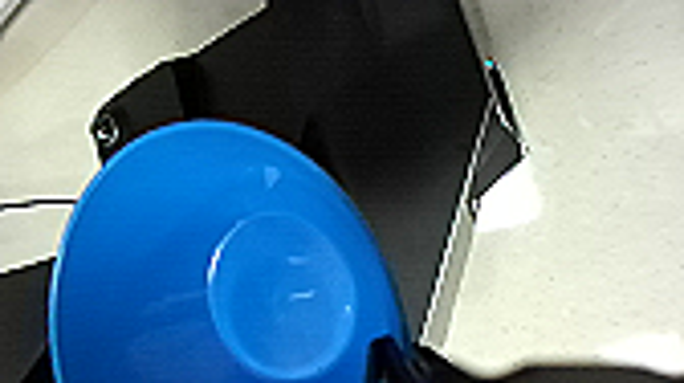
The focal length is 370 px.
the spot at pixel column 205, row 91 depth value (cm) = 61.0
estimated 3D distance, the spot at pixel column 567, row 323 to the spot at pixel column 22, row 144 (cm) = 163.1
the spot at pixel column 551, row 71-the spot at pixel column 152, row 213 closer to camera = spot at pixel column 152, row 213
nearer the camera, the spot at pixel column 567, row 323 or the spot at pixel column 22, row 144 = spot at pixel column 567, row 323
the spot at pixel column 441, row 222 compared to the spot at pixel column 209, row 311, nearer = spot at pixel column 209, row 311
